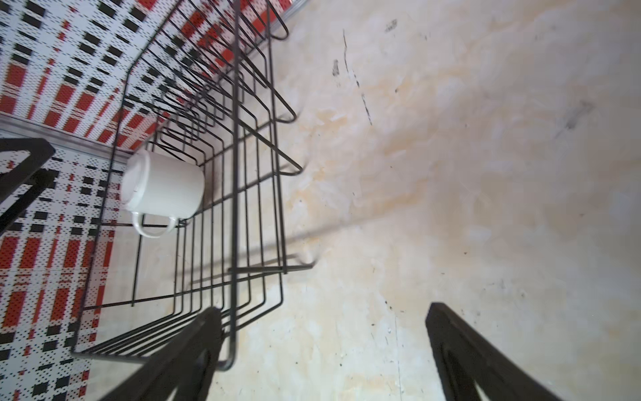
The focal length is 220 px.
what's the side-to-side gap from the fingers to the white mug at (163, 182)
Answer: left 8.7 inches
Given the gripper's current pointing direction, how far ahead of the fingertips is the white mug at (163, 182)?
Answer: 8.9 inches
